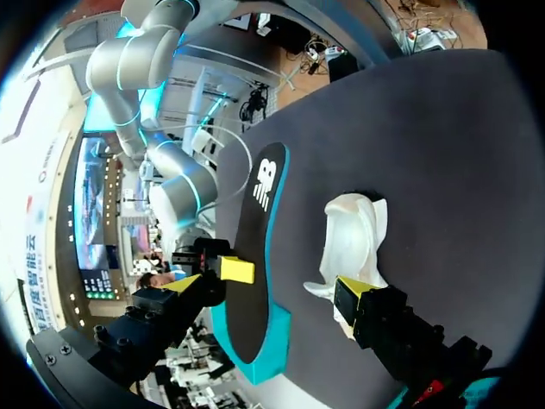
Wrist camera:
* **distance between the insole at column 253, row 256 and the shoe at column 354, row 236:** 0.22m
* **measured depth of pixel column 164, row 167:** 0.44m
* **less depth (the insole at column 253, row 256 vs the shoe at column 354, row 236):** the insole
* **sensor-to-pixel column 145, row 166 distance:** 2.23m
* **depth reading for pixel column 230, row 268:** 0.19m
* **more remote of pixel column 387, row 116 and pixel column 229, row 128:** pixel column 229, row 128
